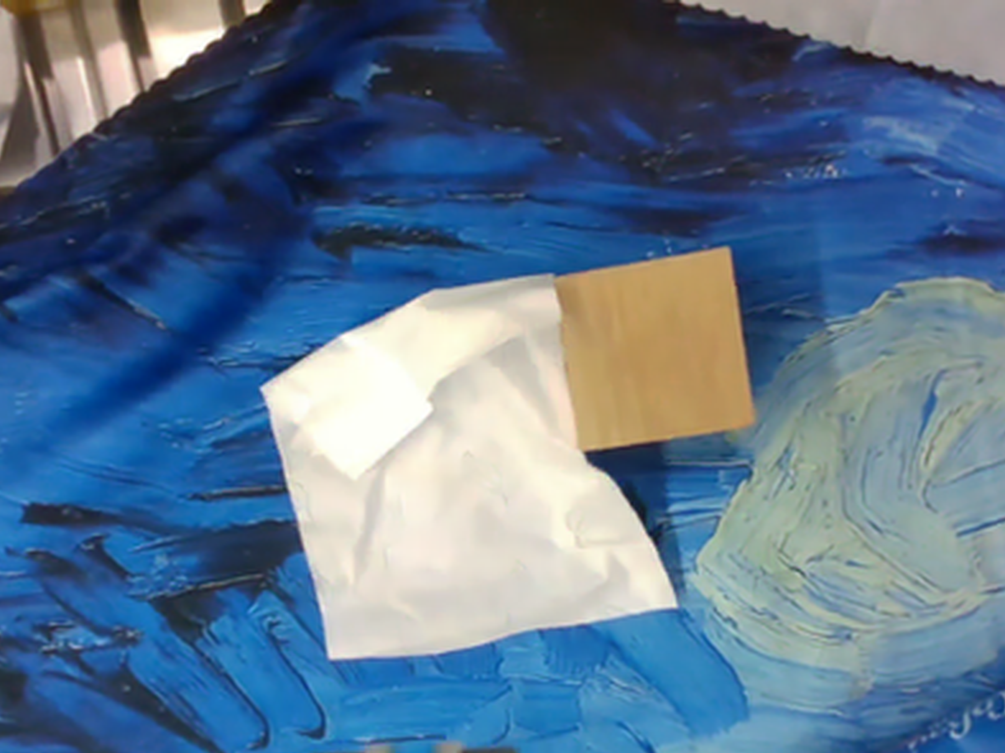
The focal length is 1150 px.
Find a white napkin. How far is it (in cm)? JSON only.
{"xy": [473, 537], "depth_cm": 44.2}
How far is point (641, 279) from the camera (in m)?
0.380
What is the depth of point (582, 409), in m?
0.388
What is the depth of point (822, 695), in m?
0.447
